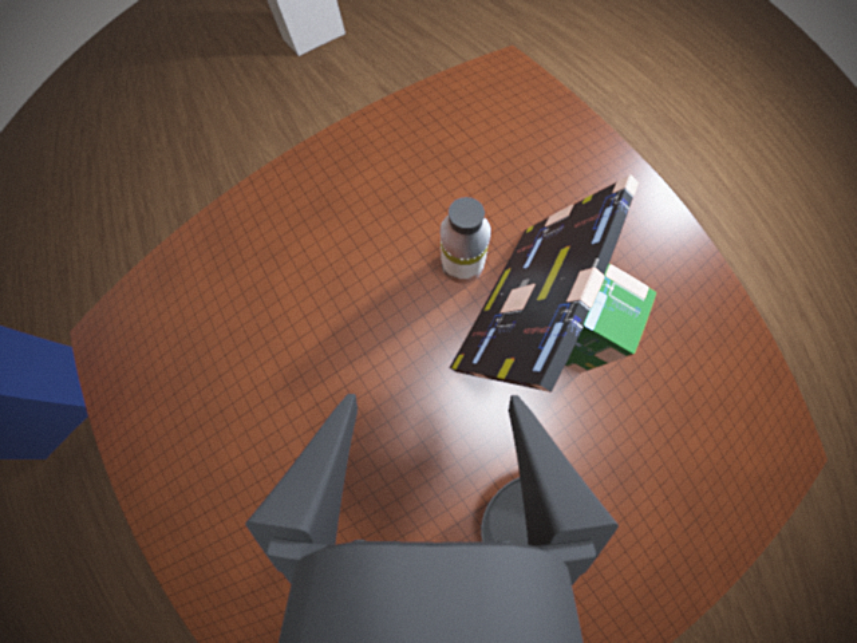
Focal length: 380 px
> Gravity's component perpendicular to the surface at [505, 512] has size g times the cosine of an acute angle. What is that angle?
0 deg.
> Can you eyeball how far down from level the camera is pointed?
76 deg.
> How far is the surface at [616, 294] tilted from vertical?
90 deg.
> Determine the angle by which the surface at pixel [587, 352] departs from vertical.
0 deg.
